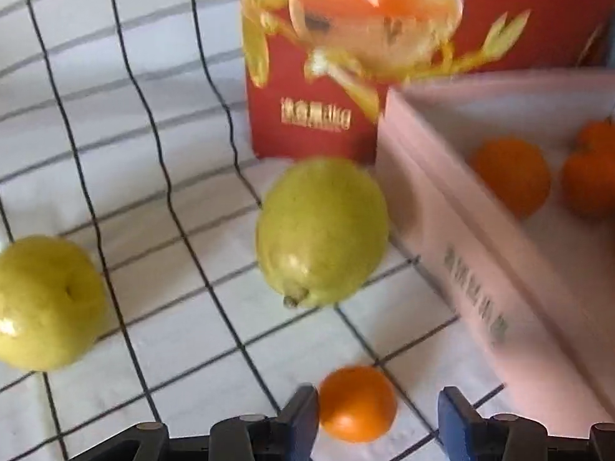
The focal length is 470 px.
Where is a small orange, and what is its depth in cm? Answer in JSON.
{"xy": [357, 403], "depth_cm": 16.2}
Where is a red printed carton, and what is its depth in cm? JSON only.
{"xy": [437, 10], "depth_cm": 20.1}
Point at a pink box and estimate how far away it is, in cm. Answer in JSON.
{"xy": [475, 303], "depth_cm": 19.4}
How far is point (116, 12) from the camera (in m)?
0.201
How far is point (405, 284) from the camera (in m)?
0.224
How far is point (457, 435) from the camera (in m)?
0.113
